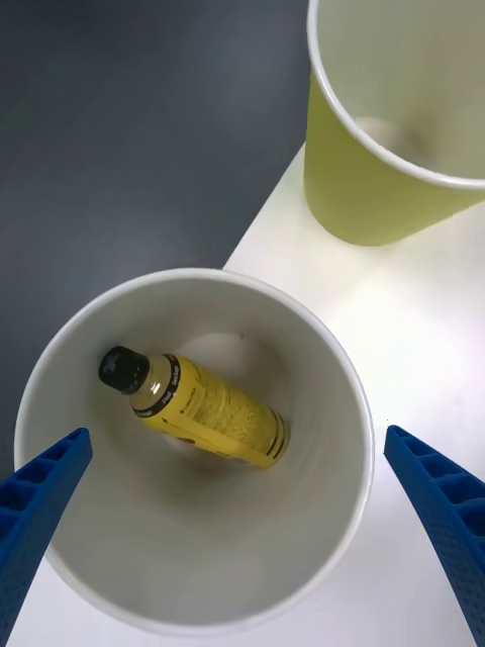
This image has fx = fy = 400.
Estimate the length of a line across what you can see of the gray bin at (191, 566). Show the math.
True size ≈ 20.3 cm
Opposite edges: (137, 278), (255, 620)
Size in the image = √((255 − 137)² + (620 − 278)²) = 362 px
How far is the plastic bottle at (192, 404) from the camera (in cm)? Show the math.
True size ≈ 6.1 cm
Opposite edges: (174, 438), (211, 373)
Size in the image = √((211 − 174)² + (438 − 373)²) = 75 px
Depth = focal length × true size ÷ size in the image = 400 × 6.1 ÷ 75 = 32.5 cm
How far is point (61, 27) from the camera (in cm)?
119.5
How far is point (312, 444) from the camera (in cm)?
33.9
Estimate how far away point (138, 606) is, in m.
0.23
